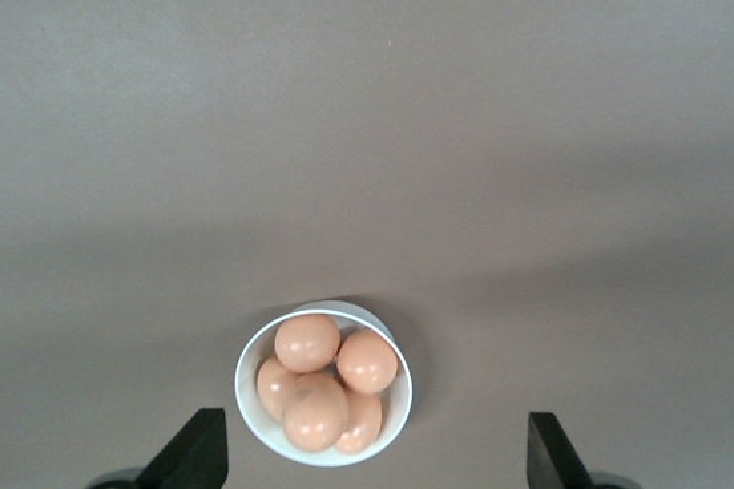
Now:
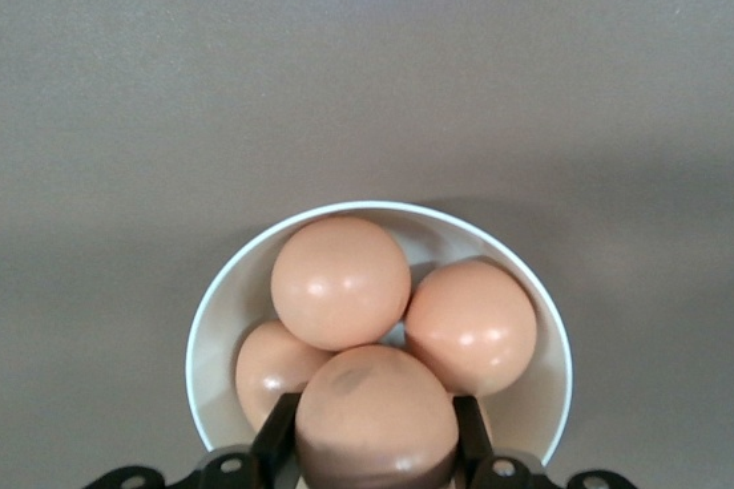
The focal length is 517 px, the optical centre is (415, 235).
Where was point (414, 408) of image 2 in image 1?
[333, 399]
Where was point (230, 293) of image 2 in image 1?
[254, 348]
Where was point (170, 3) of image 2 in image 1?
[225, 203]
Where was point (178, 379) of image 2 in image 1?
[224, 383]
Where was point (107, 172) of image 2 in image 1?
[191, 279]
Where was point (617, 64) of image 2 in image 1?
[444, 232]
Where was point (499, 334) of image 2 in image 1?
[374, 367]
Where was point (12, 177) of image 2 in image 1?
[143, 281]
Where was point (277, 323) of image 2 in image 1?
[276, 358]
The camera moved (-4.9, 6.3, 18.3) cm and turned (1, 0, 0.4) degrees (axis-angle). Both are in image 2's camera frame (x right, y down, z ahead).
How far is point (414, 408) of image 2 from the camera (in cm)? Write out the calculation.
In image 1: (333, 399)
Lens distortion: small
With the camera's turn undone = (333, 399) rotated by (-1, 0, -0.4) degrees = (334, 410)
Shift in x = 334 - 414 = -80 px
Pixels from centre = 334 - 415 = -81 px
Depth = (focal length * move right - pixels from centre * move ahead) / shift = (517 * (-4.9) - (-81) * 18.3) / (-80) = (-2533.3 - (-1482.3)) / (-80) = -1051 / (-80) = 13.1 cm
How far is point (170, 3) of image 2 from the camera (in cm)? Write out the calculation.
In image 1: (225, 203)
Lens distortion: small
With the camera's turn undone = (225, 203) rotated by (-1, 0, -0.4) degrees = (225, 213)
Shift in y = 213 - 3 = 210 px
Pixels from centre = 213 - 235 = -22 px
Depth = (focal length * move down - pixels from centre * move ahead) / shift = (517 * 6.3 - (-22) * 18.3) / 210 = (3257.1 - (-402.6)) / 210 = 3659.7 / 210 = 17.4 cm
